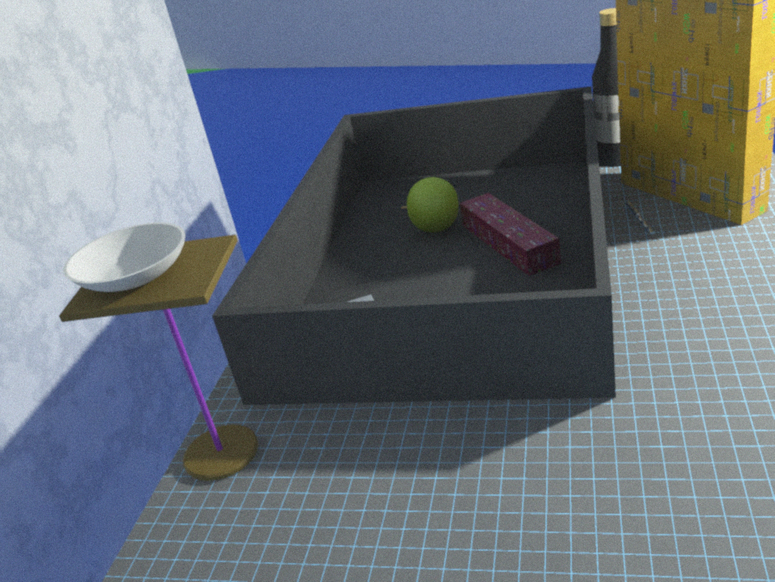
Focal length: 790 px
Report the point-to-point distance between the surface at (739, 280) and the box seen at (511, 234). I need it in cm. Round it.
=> Roughly 28 cm
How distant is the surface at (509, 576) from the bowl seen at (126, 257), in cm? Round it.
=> Roughly 44 cm
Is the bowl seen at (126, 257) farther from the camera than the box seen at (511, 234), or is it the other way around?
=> The box
